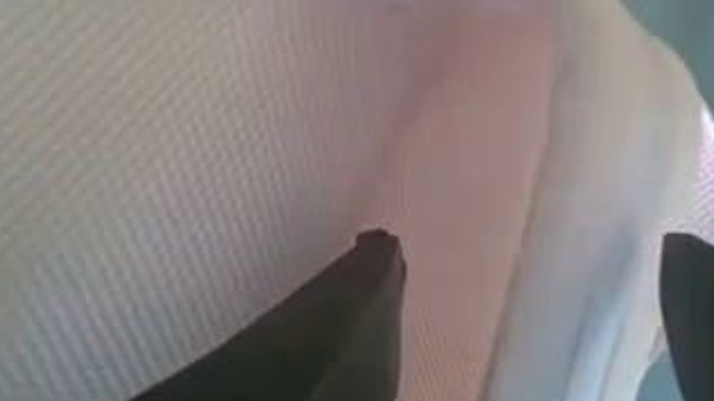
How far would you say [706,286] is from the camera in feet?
0.259

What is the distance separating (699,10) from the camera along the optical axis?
202.3 centimetres

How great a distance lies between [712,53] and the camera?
6.894 feet

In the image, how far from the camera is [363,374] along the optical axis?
9.1 cm

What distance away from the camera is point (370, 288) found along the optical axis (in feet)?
0.301
